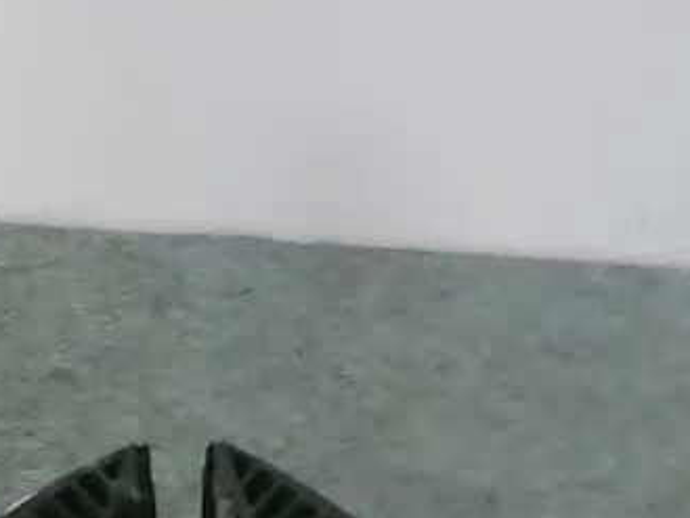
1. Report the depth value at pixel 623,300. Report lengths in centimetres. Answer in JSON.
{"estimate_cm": 42.3}
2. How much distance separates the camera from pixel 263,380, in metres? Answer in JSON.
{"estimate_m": 0.349}
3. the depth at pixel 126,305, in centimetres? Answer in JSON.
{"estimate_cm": 36.4}
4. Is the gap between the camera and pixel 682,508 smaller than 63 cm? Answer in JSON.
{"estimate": true}
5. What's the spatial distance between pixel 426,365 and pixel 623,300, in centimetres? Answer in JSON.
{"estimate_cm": 10.5}
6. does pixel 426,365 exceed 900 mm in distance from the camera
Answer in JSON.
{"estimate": false}
